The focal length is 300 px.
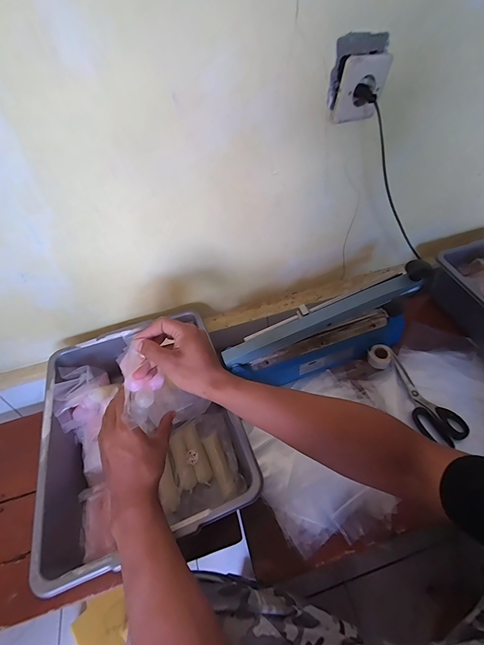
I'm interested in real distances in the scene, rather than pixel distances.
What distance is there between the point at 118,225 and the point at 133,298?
15.7cm

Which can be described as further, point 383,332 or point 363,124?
point 383,332

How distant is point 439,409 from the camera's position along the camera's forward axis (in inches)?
22.11

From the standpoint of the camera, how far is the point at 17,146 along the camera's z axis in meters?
0.386

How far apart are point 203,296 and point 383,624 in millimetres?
761

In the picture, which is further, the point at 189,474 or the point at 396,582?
the point at 396,582

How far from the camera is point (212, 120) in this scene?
0.433 metres

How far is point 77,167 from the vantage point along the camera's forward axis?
1.397 feet

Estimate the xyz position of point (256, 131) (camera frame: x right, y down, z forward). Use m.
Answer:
(0.023, -0.298, 0.467)

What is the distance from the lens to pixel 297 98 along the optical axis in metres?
0.448

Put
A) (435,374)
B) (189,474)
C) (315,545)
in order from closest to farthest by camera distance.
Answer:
1. (315,545)
2. (189,474)
3. (435,374)

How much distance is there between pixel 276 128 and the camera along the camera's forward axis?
18.53 inches

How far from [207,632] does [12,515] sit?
0.429 m

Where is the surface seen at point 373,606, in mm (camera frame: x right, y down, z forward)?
(273, 589, 622)

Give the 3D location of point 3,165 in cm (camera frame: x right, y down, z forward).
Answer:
(-31.6, -20.8, 39.8)

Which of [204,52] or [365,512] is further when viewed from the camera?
[365,512]

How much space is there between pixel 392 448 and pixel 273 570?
28.3cm

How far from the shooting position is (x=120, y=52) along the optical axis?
357 millimetres

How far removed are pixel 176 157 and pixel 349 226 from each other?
1.269 feet

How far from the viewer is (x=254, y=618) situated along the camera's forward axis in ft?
1.188

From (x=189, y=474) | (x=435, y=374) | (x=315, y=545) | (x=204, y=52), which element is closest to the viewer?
(x=204, y=52)

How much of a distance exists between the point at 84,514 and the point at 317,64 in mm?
764

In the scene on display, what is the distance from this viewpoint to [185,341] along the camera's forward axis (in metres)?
0.396
